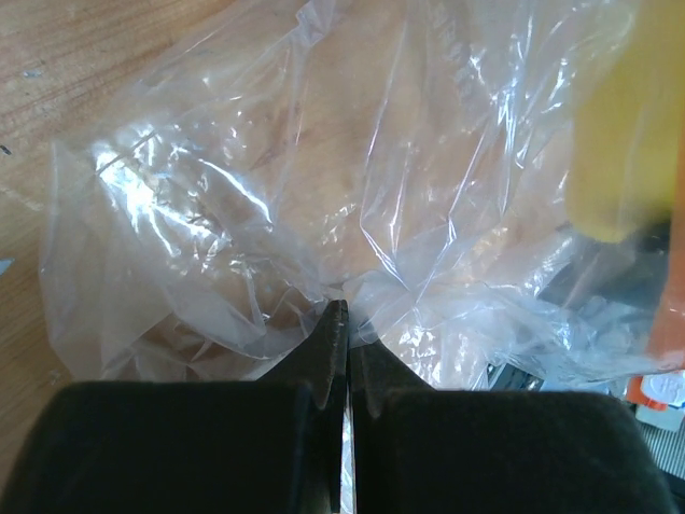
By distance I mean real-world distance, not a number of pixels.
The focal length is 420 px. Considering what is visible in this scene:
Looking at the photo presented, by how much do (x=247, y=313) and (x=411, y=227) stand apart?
0.237ft

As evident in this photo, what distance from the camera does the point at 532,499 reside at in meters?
0.03

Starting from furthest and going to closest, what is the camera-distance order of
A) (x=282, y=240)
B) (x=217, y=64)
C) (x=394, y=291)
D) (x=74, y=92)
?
(x=394, y=291)
(x=282, y=240)
(x=217, y=64)
(x=74, y=92)

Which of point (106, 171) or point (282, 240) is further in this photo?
point (282, 240)

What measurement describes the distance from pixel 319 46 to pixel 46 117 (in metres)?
0.07

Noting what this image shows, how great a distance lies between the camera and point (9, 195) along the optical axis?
7.7cm

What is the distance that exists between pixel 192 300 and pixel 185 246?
1.4cm

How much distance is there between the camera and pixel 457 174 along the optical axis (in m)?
0.17

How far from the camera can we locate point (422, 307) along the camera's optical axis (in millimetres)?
177

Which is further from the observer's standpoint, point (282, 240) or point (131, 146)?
point (282, 240)

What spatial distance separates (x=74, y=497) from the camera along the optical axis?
0.03 m

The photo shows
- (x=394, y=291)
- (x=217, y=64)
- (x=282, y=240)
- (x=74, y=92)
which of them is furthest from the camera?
(x=394, y=291)

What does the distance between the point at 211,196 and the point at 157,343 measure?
0.131 feet

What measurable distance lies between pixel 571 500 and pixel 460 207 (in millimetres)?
158

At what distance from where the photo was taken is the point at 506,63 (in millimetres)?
176

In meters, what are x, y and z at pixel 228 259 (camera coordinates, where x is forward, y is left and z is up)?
(0.116, 0.031, -0.001)

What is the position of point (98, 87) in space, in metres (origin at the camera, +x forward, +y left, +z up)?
(0.085, 0.049, 0.034)

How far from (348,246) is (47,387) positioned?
89 mm

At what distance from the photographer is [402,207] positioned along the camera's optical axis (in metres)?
0.16

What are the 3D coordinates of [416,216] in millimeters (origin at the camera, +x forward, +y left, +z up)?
(162, -28, 16)

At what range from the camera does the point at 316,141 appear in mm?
129

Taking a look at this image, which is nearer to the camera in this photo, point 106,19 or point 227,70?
point 106,19

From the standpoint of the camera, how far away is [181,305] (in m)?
0.11
